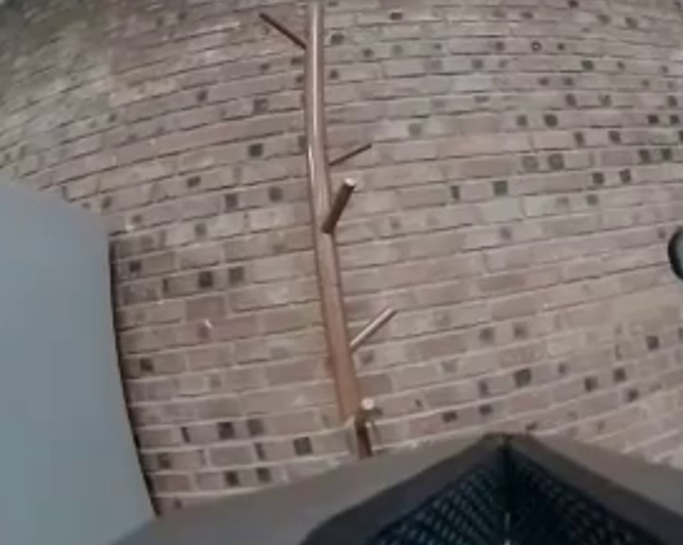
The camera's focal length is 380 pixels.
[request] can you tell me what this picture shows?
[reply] a thin wooden pole with pegs sticking out stands in front of a brick wall, with a smooth pale grey-blue surface on the left and a dark mesh-like part at the bottom.
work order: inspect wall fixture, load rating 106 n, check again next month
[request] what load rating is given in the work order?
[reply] the load rating is 106 n.
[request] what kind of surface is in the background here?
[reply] it's a brick wall with some darker bricks scattered through it.
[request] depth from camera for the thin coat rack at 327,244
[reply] 56.4 cm
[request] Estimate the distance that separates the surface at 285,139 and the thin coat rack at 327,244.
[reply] 50.4 cm
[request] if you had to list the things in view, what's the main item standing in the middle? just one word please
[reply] rack
